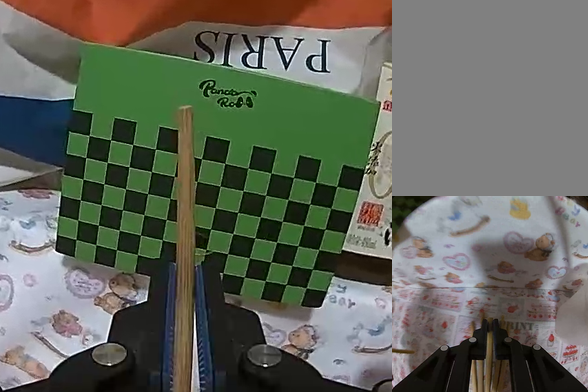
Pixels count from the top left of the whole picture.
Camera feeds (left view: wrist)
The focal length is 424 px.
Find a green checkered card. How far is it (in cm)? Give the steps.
Location: (251, 145)
Edges: (67, 145), (353, 208)
Span in the image = √((353 − 67)² + (208 − 145)²) = 293 px
True span ≈ 17.3 cm
Distance = focal length × true span ÷ span in the image = 424 × 17.3 ÷ 293 = 25.0 cm
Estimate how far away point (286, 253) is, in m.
0.242
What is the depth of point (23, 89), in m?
0.310
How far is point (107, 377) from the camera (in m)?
0.070
